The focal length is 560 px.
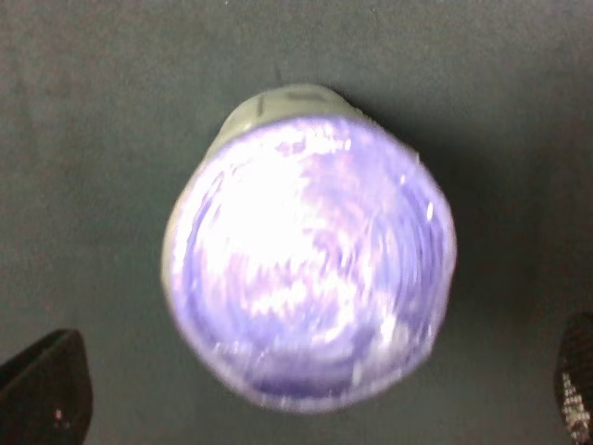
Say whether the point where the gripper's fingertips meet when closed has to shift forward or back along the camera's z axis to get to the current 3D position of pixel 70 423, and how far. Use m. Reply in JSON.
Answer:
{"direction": "back", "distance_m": 0.041}

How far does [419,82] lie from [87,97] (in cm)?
13.5

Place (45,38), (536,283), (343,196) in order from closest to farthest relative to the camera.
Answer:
(343,196), (45,38), (536,283)

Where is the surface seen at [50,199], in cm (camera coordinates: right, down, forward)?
(-10.5, -1.1, 23.8)

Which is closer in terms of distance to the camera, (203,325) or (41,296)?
(203,325)

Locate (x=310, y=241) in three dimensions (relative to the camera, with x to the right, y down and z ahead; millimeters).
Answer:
(2, 3, 122)

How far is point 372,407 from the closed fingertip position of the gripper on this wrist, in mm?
171

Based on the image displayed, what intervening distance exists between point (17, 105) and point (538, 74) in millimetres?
213

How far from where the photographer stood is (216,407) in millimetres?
275

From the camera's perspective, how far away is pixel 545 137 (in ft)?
0.807

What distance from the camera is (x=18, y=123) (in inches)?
8.96

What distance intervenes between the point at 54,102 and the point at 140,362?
152mm

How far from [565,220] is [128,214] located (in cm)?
19.5

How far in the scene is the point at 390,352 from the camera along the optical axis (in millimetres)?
131

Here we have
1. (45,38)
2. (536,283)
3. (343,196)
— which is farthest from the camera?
(536,283)

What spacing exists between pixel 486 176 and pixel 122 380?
19.2 cm

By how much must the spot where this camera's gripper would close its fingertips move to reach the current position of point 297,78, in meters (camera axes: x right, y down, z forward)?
(-0.005, -0.090, 0.107)

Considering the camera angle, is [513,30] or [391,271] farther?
[513,30]

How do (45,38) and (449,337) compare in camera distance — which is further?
(449,337)

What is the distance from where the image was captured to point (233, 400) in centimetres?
27.4

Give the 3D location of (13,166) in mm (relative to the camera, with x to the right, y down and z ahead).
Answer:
(-118, -24, 232)

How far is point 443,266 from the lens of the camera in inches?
4.96

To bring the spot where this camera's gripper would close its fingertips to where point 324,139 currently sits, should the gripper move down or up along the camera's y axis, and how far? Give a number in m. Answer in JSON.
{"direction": "up", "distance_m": 0.048}

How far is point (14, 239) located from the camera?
0.242 metres

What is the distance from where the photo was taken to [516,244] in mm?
259

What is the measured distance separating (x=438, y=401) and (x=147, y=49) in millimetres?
212

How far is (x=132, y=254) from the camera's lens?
248 mm
